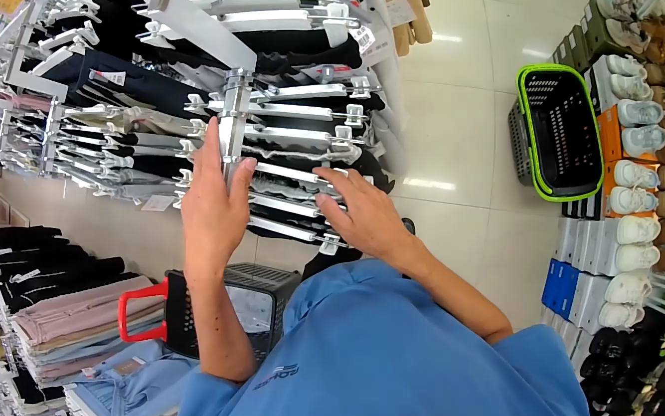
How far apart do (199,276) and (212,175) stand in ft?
0.361

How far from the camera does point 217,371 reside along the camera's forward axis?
0.361 m

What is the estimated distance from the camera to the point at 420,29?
602mm

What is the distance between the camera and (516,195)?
4.590 feet

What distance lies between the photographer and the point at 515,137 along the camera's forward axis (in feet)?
4.042

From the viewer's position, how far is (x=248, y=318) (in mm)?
1410

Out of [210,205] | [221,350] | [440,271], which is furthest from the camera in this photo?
[440,271]

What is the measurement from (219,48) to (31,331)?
54.06 inches

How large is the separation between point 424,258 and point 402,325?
0.304 ft

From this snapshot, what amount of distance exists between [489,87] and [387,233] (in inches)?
56.31

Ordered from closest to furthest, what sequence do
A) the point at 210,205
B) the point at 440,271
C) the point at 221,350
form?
the point at 210,205, the point at 221,350, the point at 440,271

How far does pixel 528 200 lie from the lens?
139.7cm

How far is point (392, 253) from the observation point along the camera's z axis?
0.387m

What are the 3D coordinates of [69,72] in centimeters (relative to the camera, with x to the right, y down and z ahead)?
(-62.1, -32.0, 47.8)

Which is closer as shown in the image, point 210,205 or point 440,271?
point 210,205

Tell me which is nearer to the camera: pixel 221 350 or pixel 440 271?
pixel 221 350

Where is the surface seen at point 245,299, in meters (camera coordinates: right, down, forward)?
(-0.407, 0.452, 1.407)

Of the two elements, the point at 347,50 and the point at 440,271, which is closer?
the point at 347,50

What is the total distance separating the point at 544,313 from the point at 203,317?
1701 mm

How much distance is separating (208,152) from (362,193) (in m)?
0.200

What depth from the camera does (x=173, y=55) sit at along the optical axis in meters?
0.370

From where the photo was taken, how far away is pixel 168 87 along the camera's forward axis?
2.059 ft

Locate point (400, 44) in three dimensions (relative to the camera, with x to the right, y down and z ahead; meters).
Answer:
(0.171, -0.366, 0.622)
